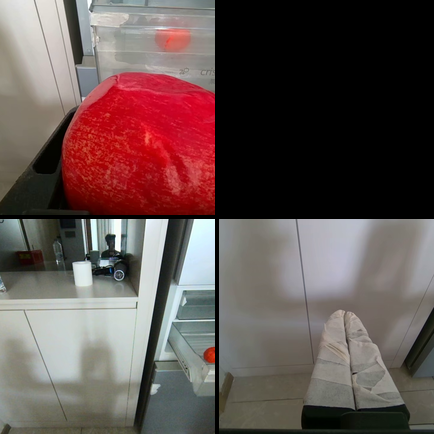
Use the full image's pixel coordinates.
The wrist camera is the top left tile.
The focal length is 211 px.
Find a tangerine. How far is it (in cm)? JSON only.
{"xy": [172, 39], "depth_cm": 32.7}
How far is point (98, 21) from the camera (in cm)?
30.9
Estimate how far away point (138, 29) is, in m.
0.317
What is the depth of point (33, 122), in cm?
81.6
